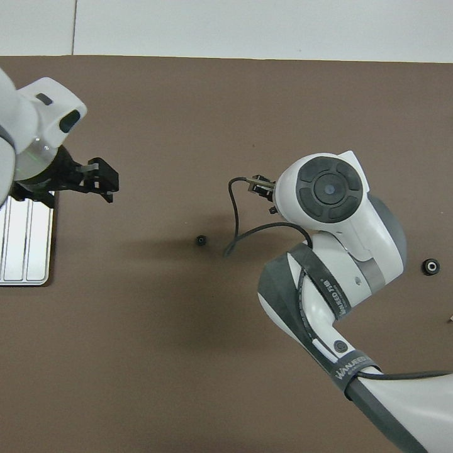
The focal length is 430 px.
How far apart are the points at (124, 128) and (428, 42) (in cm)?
68.2
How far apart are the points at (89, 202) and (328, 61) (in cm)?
58.7
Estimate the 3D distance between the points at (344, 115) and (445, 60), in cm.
25.5
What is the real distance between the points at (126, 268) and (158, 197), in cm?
15.8
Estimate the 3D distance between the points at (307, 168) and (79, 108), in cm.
28.4
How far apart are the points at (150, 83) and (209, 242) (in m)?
0.366
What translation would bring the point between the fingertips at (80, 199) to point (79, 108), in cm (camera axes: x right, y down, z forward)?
6.4, -9.8, -16.5
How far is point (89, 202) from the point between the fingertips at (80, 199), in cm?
21.0
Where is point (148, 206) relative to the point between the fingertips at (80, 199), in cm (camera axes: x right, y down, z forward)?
5.9, 0.1, 20.2
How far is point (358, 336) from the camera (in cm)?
85.4
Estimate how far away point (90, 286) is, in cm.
85.6
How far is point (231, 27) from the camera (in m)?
0.940
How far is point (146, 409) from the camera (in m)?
0.825
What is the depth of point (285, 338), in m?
0.852
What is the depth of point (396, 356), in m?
0.851
